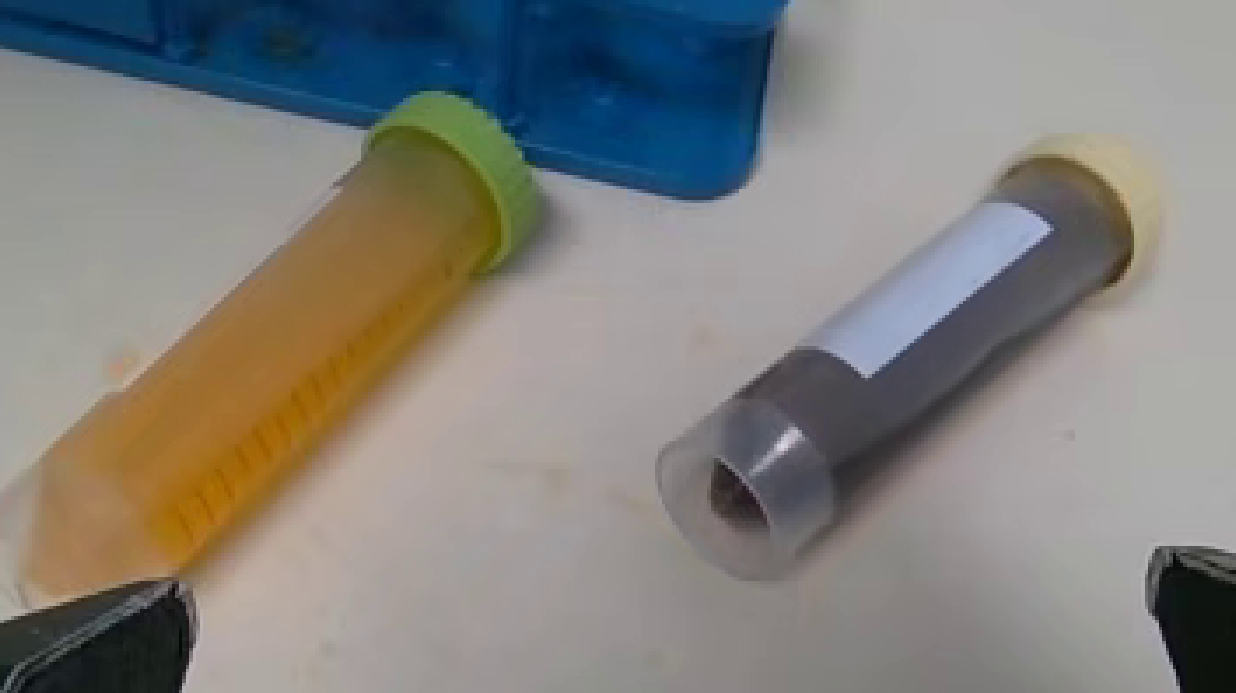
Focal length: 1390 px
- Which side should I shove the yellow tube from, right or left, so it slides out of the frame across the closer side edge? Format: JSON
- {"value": "right"}
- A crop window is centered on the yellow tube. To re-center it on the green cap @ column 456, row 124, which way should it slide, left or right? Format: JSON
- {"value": "right"}
